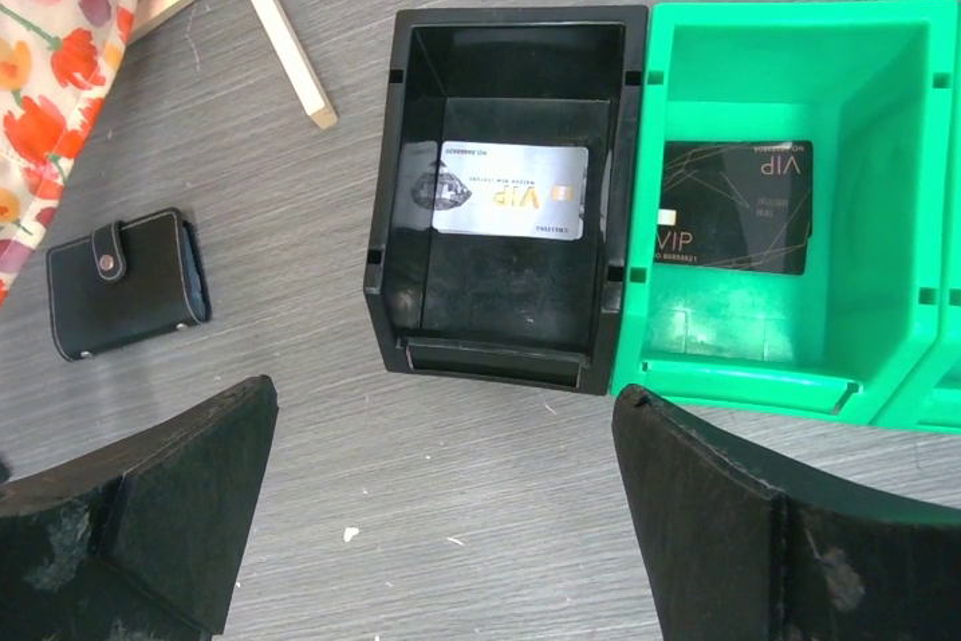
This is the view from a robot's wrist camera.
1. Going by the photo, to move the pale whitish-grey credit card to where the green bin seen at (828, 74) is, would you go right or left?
right
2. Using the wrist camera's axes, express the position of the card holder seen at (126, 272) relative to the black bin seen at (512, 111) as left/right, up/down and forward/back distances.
0.25 metres left, 0.09 metres down, 0.03 metres forward
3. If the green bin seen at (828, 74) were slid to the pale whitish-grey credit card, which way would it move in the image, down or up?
down
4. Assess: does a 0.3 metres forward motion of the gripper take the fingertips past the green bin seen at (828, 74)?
yes
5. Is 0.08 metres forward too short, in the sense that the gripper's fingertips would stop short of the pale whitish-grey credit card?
yes
